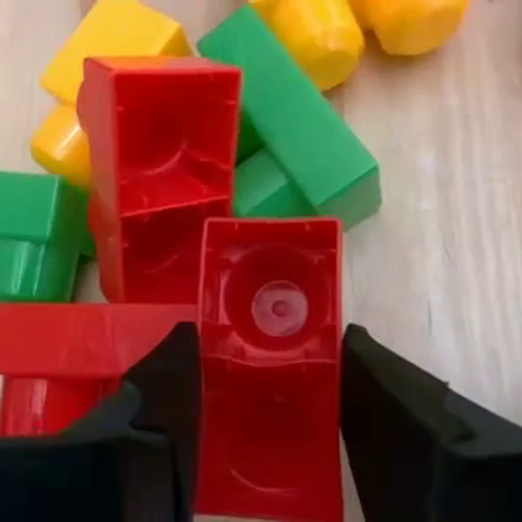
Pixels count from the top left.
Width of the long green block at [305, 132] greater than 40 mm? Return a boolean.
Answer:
False
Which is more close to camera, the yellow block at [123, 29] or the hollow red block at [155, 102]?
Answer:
The hollow red block.
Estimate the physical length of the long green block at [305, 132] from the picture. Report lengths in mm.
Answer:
73 mm.
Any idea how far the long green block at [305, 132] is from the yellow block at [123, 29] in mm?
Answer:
65 mm.
